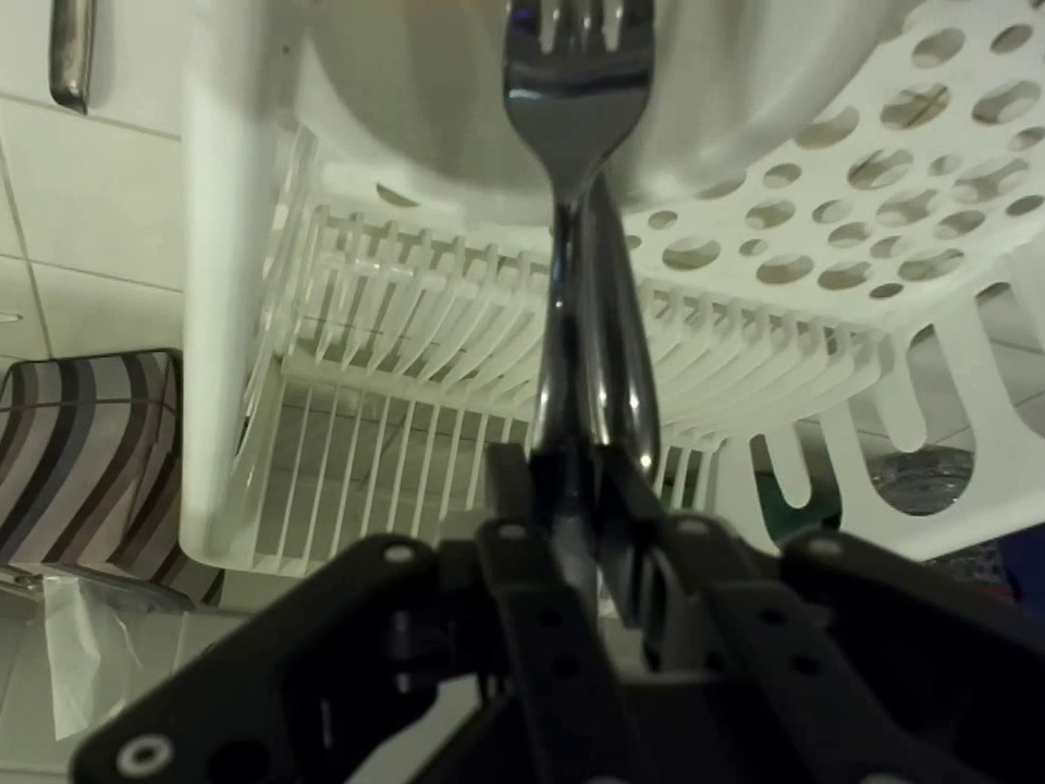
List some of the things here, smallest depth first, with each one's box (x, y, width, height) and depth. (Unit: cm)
1. metal utensil handle: [579, 174, 81, 307]; 15.7 cm
2. white plate: [296, 0, 597, 225]; 17.9 cm
3. metal utensil handle: [49, 0, 47, 114]; 28.4 cm
4. clear plastic bag: [41, 575, 110, 164]; 44.1 cm

